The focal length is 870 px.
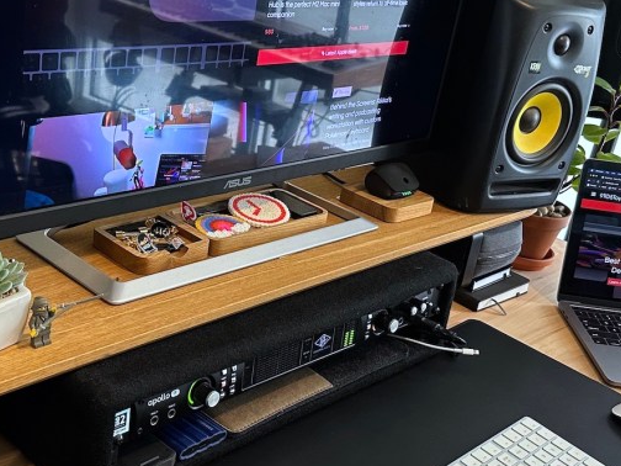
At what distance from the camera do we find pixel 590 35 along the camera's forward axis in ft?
4.16

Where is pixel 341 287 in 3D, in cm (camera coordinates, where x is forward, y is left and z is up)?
(108, -4, -7)

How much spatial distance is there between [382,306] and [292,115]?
264 mm

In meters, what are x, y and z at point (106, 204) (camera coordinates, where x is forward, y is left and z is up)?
(0.92, 0.22, 0.03)

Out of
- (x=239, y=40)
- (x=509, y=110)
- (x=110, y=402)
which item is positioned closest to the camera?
(x=110, y=402)

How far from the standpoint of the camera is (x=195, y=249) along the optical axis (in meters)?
0.96

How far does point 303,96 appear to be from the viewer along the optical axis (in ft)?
3.61

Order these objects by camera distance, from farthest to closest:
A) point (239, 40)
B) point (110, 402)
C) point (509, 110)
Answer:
1. point (509, 110)
2. point (239, 40)
3. point (110, 402)

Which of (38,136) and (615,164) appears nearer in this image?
(38,136)

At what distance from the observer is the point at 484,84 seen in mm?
1242

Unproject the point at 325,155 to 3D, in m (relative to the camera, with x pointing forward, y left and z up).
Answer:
(1.18, -0.02, 0.10)

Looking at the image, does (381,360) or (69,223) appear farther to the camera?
(381,360)

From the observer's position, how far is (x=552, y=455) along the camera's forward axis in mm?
1041

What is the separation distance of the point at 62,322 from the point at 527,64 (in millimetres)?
740

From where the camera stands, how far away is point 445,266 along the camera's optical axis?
120cm

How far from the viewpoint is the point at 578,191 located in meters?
1.39

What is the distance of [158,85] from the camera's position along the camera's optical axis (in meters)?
0.92

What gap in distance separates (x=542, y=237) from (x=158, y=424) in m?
0.91

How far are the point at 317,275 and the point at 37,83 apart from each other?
1.28 feet

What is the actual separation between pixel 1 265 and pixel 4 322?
0.17ft

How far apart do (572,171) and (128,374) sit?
102 centimetres

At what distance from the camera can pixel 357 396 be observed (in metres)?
1.10

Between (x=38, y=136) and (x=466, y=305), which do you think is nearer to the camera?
(x=38, y=136)
